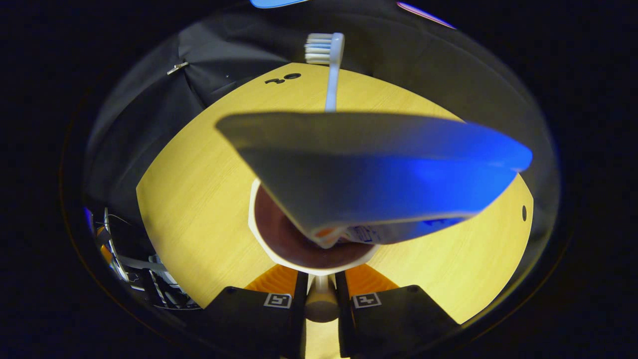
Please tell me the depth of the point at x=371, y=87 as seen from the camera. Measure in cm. 33.3
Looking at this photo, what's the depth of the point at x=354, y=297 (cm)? 6.6
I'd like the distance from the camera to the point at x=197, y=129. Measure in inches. 12.1
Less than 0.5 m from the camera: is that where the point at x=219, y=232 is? Yes.
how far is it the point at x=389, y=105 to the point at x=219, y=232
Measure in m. 0.432
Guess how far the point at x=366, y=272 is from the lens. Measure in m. 0.098
